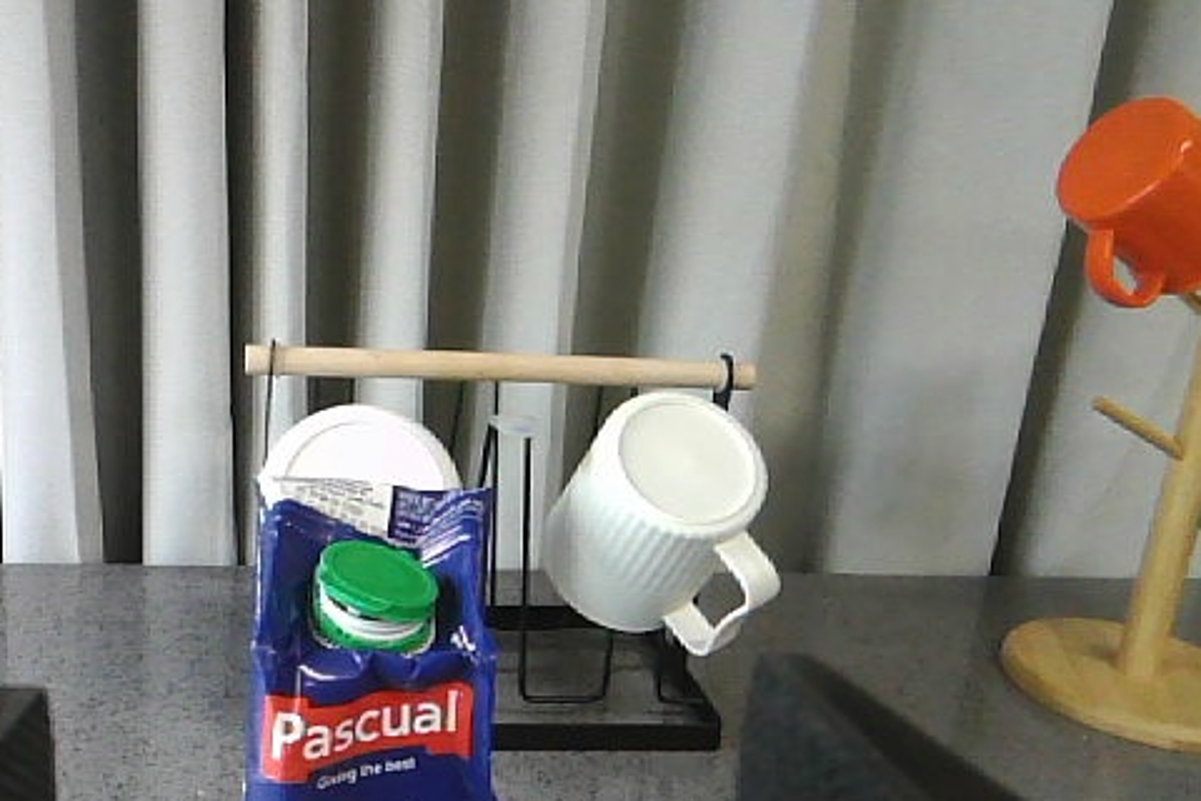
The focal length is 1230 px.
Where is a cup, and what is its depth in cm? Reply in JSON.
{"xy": [664, 494], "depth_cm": 53.1}
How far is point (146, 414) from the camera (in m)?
0.744
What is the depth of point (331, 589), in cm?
29.2
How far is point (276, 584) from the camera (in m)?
0.298
